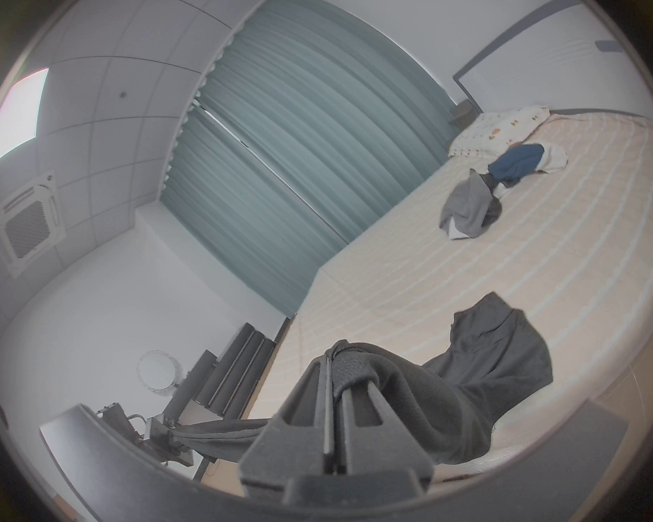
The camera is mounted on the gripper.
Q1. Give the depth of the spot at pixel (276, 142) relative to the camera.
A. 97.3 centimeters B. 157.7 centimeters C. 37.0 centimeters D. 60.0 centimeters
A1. B

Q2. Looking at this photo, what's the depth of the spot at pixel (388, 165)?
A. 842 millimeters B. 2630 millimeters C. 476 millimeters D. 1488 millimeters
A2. D

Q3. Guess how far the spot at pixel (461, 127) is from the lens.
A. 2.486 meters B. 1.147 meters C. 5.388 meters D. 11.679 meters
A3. B

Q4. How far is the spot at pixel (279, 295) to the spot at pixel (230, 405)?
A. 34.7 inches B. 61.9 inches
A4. B

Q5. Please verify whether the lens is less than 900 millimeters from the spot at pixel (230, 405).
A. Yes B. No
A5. B

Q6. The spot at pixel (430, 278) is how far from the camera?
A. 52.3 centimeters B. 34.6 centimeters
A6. A

